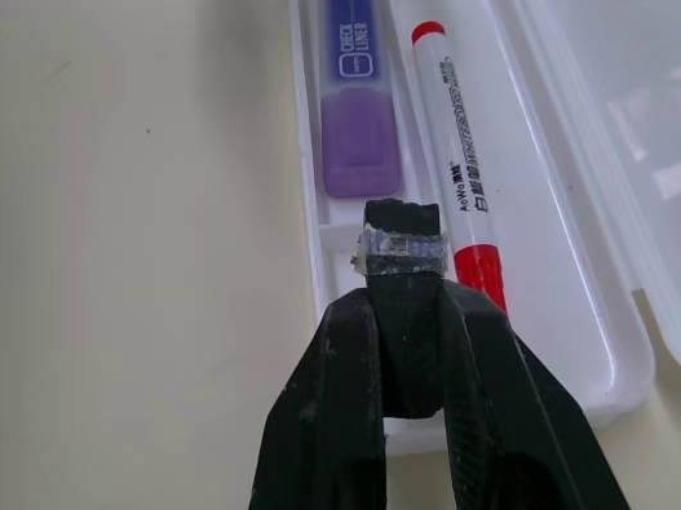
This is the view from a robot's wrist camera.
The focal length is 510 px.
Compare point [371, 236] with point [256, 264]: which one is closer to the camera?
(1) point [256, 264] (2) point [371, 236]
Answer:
2
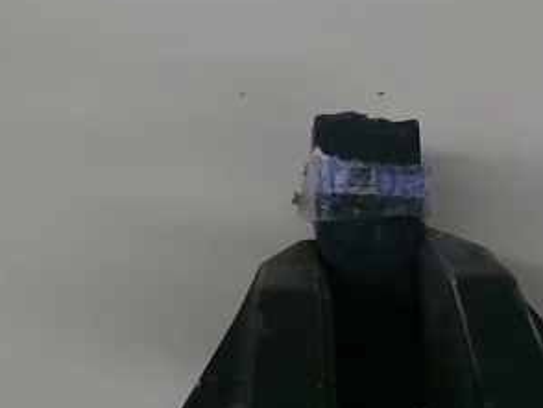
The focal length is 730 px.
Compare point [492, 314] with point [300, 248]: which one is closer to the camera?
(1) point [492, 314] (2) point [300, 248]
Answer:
1
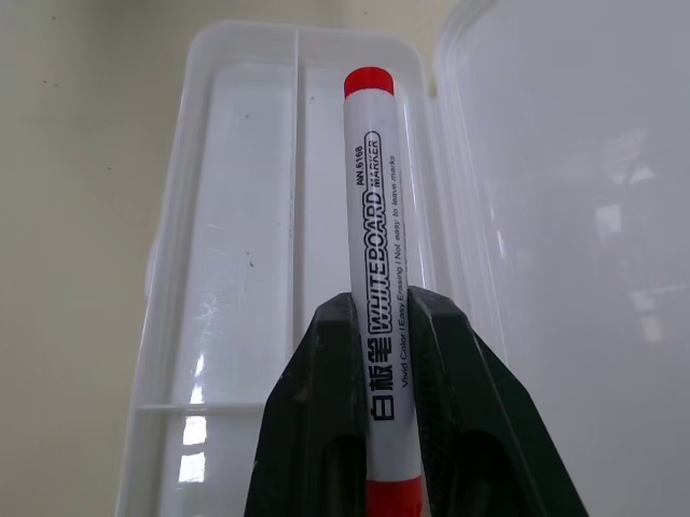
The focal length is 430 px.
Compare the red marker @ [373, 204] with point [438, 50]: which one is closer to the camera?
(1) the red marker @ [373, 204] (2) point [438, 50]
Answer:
1
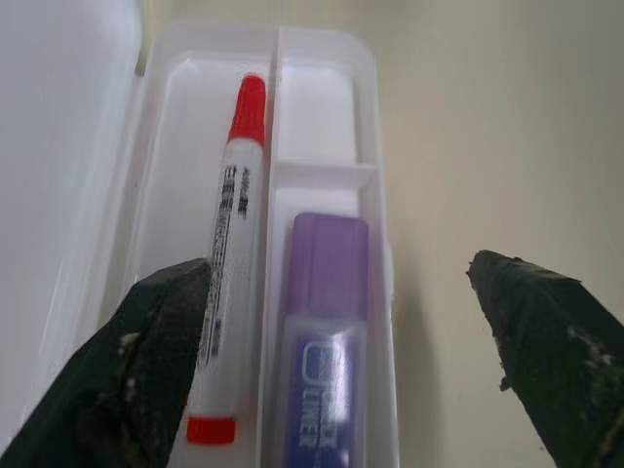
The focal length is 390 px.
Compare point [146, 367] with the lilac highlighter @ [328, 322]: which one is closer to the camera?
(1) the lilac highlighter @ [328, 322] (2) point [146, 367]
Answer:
2
